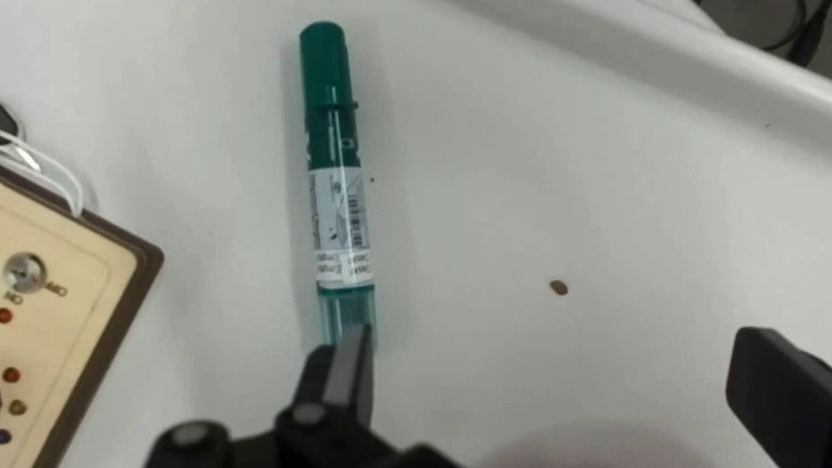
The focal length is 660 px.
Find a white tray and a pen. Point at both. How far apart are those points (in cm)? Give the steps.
White tray: pixel (605, 153), depth ≈ 27.7 cm
Pen: pixel (345, 280), depth ≈ 25.3 cm
Offset in the image plane ≈ 11.9 cm
Depth offset = 27.7 − 25.3 = 2.4 cm
Total distance = √(offset in the image plane² + depth offset²) = √(11.9² + 2.4²) = 12.1 cm
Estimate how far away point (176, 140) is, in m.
0.268
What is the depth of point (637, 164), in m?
0.278
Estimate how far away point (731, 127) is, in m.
0.279
